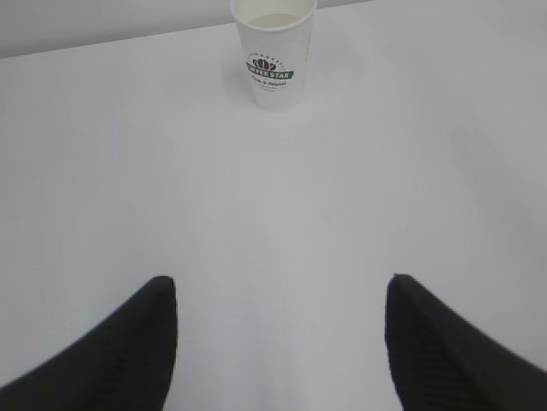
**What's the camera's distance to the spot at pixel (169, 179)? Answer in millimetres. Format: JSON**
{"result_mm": 460}

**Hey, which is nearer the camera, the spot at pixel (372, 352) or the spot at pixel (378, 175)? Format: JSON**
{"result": "spot at pixel (372, 352)"}

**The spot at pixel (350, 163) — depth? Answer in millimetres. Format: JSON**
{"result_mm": 459}

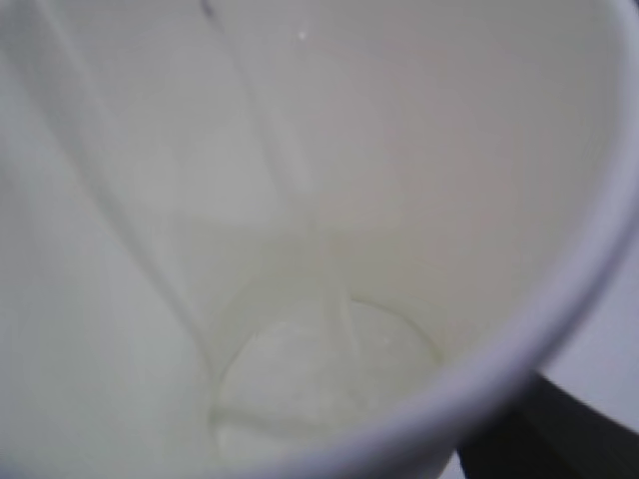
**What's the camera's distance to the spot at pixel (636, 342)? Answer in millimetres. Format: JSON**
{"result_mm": 279}

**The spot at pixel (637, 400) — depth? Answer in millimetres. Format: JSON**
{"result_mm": 260}

